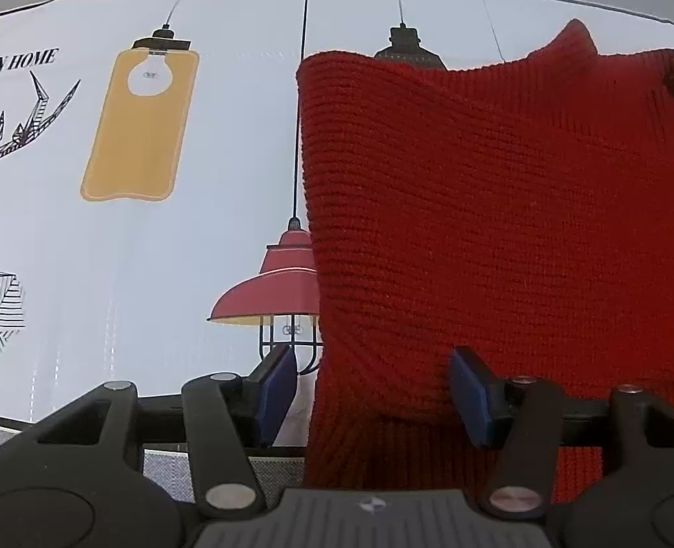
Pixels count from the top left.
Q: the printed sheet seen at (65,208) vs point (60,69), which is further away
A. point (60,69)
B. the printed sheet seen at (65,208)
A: A
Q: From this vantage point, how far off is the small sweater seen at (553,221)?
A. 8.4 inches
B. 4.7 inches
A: A
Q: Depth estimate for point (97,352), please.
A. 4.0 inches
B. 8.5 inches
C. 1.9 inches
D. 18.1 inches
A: B
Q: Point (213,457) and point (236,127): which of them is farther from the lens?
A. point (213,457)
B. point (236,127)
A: B
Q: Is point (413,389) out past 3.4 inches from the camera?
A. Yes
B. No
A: A
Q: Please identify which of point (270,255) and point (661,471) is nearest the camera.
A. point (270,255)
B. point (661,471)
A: B
